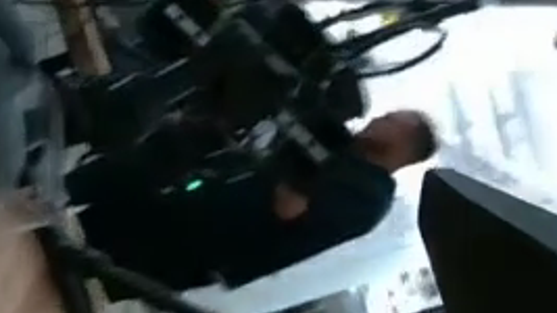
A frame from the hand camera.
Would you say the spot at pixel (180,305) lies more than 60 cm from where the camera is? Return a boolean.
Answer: true
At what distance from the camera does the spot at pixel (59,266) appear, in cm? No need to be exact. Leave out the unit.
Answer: 80
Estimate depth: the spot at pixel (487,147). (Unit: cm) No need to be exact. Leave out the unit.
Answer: 458
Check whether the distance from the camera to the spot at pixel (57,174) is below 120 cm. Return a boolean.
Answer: true
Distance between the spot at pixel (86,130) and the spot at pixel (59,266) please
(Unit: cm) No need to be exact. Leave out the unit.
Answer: 18
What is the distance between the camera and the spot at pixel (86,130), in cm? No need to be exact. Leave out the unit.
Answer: 74
